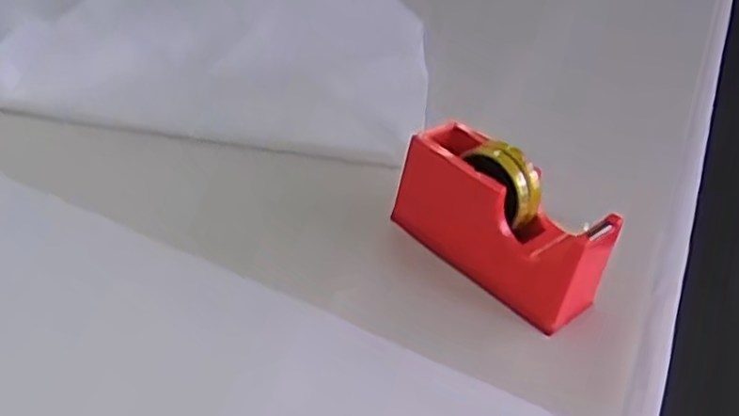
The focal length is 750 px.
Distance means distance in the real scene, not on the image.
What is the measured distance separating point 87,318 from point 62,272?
45mm

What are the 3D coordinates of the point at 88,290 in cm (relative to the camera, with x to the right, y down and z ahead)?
(-22.0, 6.4, 58.3)

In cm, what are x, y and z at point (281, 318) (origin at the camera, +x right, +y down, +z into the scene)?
(-6.9, 8.7, 58.4)

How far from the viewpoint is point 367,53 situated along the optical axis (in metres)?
0.878

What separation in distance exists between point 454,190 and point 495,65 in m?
0.161

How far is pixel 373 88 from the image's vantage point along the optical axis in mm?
904

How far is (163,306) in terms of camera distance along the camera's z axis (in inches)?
22.58

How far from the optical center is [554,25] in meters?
0.440

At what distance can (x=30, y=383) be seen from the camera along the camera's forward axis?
1.907 ft

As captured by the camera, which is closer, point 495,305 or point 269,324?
point 269,324

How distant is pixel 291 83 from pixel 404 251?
0.353m

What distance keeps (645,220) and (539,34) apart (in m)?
0.426

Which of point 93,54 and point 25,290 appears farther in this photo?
point 93,54

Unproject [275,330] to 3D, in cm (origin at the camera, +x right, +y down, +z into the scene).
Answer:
(-7.3, 9.4, 57.4)

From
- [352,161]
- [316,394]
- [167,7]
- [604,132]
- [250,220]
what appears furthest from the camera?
[167,7]

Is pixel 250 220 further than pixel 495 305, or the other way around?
pixel 250 220

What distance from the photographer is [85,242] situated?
604 mm

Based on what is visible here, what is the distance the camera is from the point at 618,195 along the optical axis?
0.742 meters

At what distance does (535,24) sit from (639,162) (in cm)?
28.2

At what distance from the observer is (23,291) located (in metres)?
0.593

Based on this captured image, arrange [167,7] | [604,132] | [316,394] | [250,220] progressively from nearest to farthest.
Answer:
1. [316,394]
2. [604,132]
3. [250,220]
4. [167,7]

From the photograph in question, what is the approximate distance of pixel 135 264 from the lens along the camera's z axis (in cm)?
59.0

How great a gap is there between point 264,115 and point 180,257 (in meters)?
0.458
